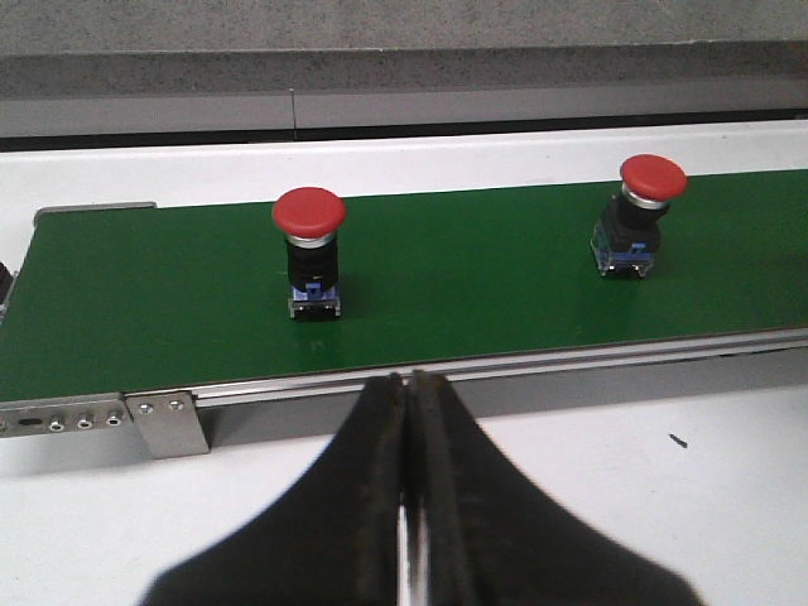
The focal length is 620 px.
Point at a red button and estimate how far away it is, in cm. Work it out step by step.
Pixel: (307, 211)
Opposite edges: (273, 212), (345, 212)
Span in the image = 345 − 273 = 72 px
Actual span ≈ 3.6 cm
Distance = focal length × actual span ÷ span in the image = 620 × 3.6 ÷ 72 = 31.0 cm
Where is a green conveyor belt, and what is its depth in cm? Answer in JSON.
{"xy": [167, 297], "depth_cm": 37.7}
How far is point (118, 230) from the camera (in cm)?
41.3
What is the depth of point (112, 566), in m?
0.335
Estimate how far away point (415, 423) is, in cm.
10.6
